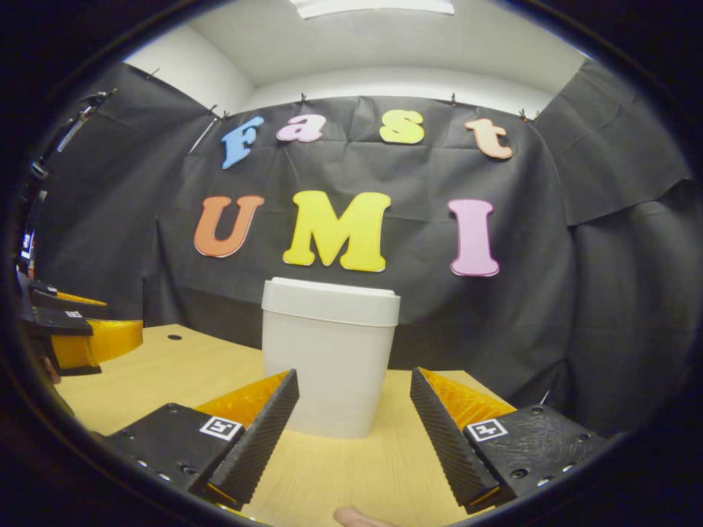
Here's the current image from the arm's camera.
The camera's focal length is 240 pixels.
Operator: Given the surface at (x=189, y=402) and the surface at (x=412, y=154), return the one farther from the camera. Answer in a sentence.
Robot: The surface at (x=412, y=154) is further.
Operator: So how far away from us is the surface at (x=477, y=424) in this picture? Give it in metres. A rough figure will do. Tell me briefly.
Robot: Maybe 0.06 m.
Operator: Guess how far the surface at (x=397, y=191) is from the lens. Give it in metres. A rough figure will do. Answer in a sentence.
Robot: The camera is 0.78 m from the surface at (x=397, y=191).
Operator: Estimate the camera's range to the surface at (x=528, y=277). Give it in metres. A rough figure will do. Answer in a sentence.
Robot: That's 0.63 m.
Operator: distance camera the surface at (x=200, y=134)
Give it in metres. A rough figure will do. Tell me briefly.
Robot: 0.90 m, roughly.
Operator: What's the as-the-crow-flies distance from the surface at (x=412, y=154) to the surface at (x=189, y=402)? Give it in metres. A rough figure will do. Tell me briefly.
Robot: Straight line: 1.09 m.
